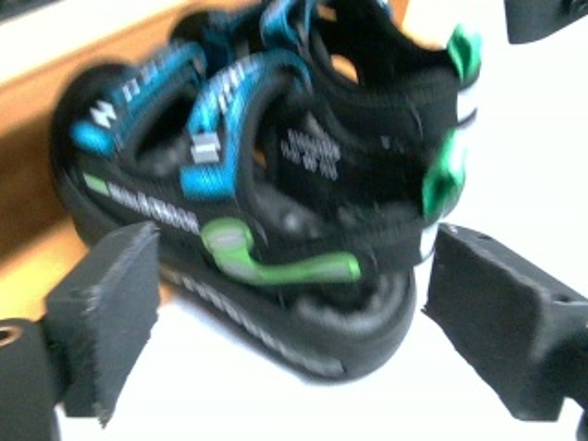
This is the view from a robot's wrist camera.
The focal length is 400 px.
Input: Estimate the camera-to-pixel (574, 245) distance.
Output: 225 mm, roughly.
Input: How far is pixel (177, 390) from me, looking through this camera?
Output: I'd estimate 157 mm.
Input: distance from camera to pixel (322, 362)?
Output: Estimated at 159 mm.
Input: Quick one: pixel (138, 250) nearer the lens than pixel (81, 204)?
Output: Yes.
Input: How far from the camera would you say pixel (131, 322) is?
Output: I'd estimate 80 mm.
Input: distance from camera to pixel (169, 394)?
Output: Close to 156 mm.
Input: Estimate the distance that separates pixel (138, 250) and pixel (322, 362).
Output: Best guess: 101 mm.
